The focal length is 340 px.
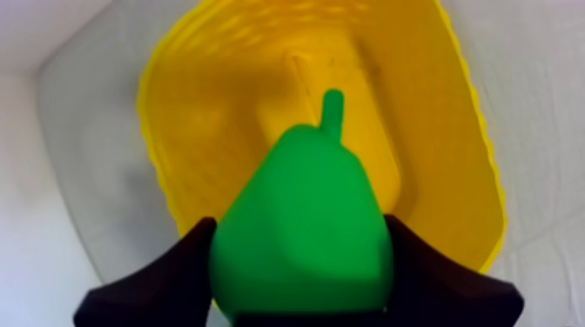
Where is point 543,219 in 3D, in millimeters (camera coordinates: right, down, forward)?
(245, 52, 258)

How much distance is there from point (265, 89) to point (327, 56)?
56 mm

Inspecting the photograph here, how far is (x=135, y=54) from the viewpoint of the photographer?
0.295 m

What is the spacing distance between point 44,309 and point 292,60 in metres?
0.381

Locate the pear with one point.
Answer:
(300, 230)

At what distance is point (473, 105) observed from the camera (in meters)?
0.155

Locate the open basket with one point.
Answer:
(436, 156)

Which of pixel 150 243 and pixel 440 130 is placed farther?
pixel 150 243

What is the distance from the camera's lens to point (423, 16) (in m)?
0.159

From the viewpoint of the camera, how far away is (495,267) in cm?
27.5

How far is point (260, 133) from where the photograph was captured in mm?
268

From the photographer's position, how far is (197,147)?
0.226 m

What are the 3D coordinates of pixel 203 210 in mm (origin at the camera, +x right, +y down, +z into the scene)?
(-59, 30, 216)

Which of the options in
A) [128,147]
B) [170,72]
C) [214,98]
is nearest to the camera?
[170,72]

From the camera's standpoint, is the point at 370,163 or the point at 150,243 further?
the point at 150,243

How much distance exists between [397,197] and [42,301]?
39.6 centimetres

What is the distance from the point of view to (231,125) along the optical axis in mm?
256

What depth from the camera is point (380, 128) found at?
0.256 meters

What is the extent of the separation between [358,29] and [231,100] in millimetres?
110
